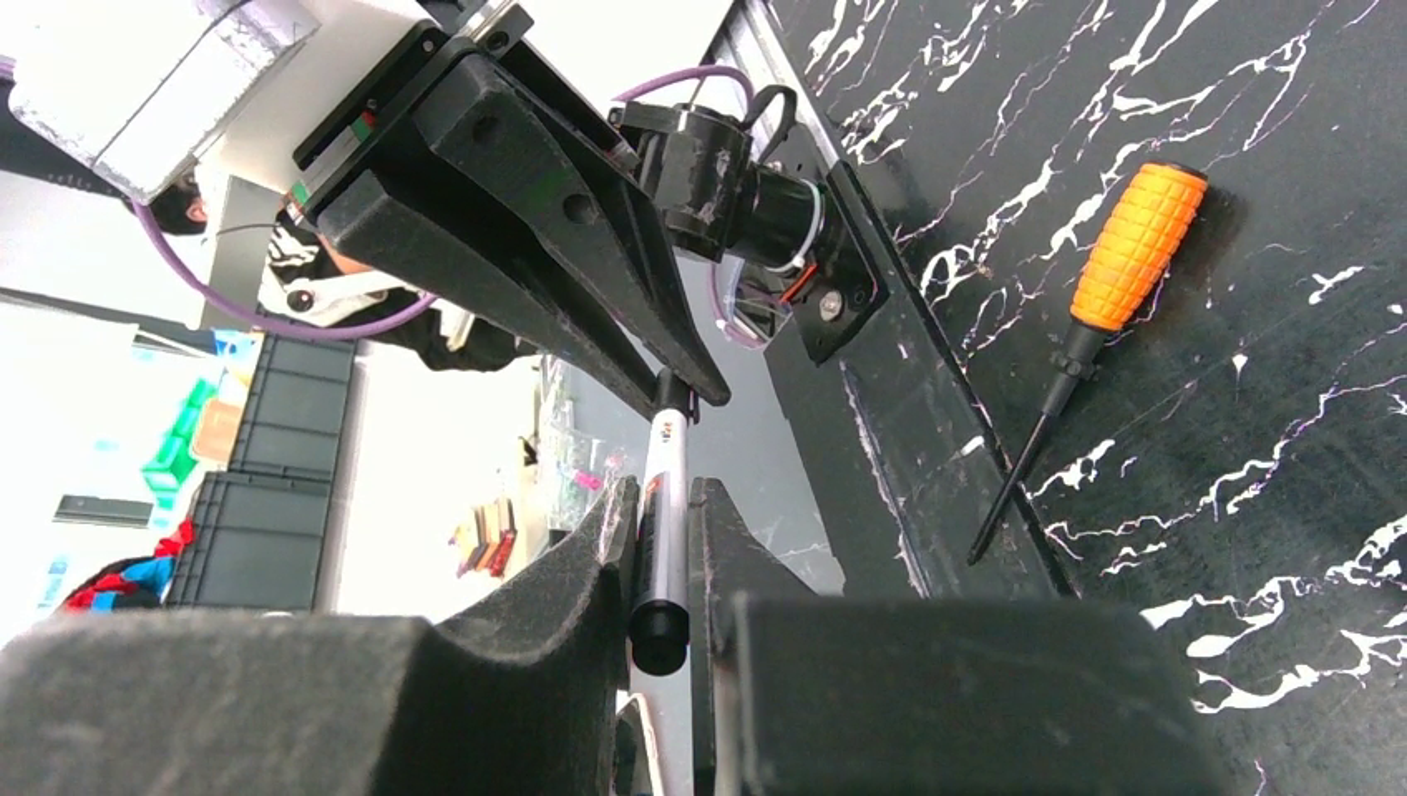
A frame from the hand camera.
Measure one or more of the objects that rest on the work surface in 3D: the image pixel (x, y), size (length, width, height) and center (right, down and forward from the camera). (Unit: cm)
- orange screwdriver: [1137, 242], [16.5, 2.1, 2.6], [15.3, -0.9, 28.9] cm

